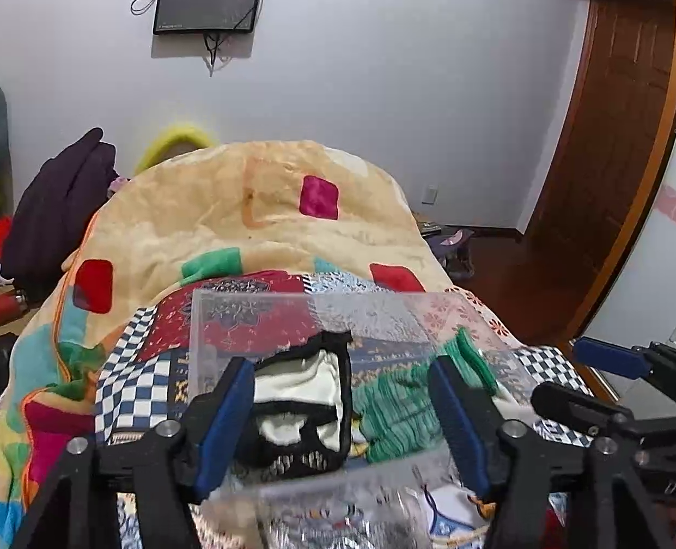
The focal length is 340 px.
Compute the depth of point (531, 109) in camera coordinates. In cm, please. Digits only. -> 163.1
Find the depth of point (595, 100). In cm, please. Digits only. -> 138.4
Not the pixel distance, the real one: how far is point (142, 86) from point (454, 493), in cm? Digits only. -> 152.9
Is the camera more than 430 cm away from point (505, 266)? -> nope
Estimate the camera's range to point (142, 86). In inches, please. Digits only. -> 40.6
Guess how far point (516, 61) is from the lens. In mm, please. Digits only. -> 1413
